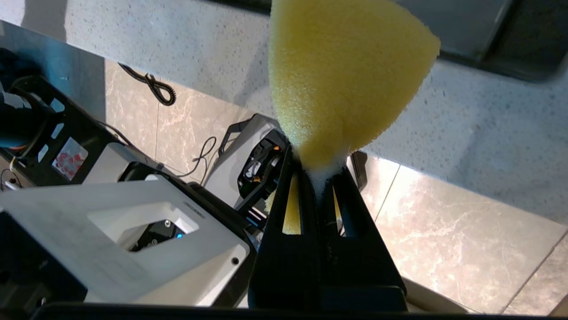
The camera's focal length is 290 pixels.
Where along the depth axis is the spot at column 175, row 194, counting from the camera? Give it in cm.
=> 42.6
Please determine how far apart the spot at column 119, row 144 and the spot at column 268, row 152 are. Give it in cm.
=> 64.0
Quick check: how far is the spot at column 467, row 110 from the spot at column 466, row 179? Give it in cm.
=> 6.3
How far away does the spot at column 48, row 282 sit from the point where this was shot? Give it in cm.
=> 18.8
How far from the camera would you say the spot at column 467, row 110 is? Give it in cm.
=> 24.4
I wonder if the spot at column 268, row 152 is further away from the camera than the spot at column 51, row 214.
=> Yes.
